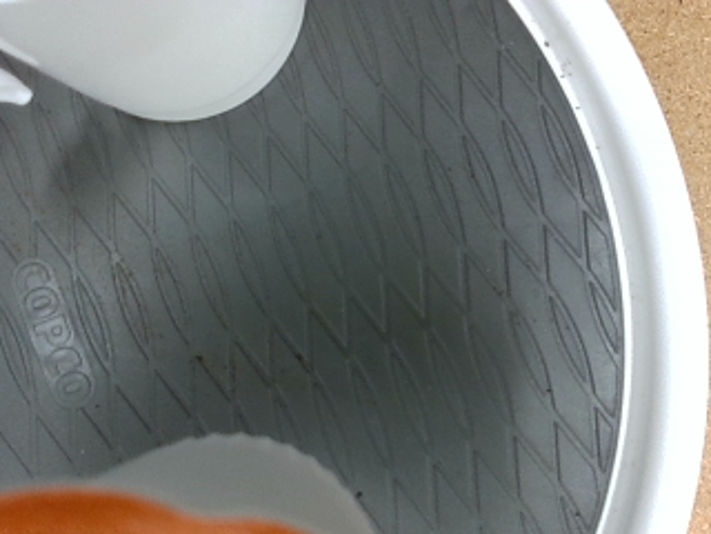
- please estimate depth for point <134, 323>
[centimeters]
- 16.4 cm
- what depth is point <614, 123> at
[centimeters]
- 15.8 cm
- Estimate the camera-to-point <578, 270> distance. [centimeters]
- 16.2 cm
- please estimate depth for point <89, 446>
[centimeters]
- 16.3 cm
